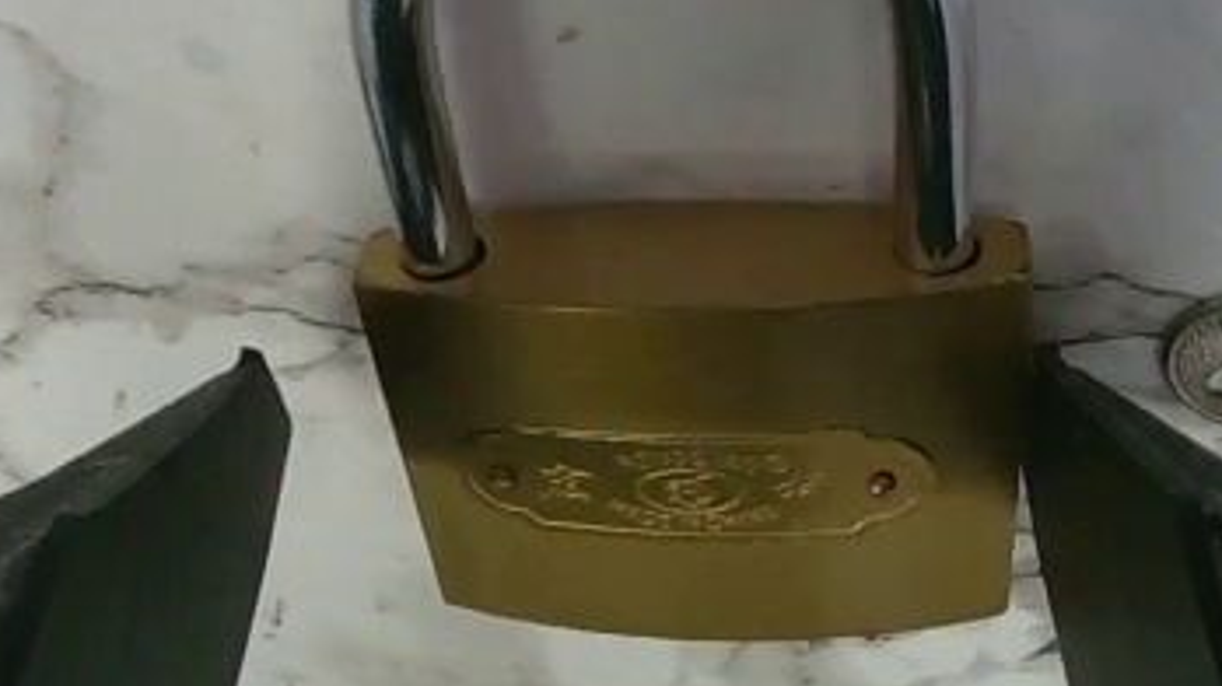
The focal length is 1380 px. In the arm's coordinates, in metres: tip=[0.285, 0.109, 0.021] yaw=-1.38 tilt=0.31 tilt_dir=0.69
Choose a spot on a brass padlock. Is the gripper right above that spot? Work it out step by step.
Brass padlock: at (691, 421)
Where the gripper would land: (650, 402)
Offset right in the image: about 0.006 m
Offset up in the image: about 0.006 m
Image right, in the arm's axes = (cos(yaw), sin(yaw)) = (cos(-1.38), sin(-1.38)) = (0.190, -0.982)
Image up, in the arm's axes = (-sin(yaw), cos(yaw)) = (0.982, 0.190)
Move = offset right * image right + offset up * image up = 0.006 * (0.190, -0.982) + 0.006 * (0.982, 0.190) = (0.007, -0.005) m
Goal = tip + move = (0.285, 0.109) + (0.007, -0.005) = (0.292, 0.104) m
Distance to move = sqrt(0.007^2 + (-0.005)^2) = 0.009 m
Lined up (within 0.02 m)? 0.009 < 0.02, so yes
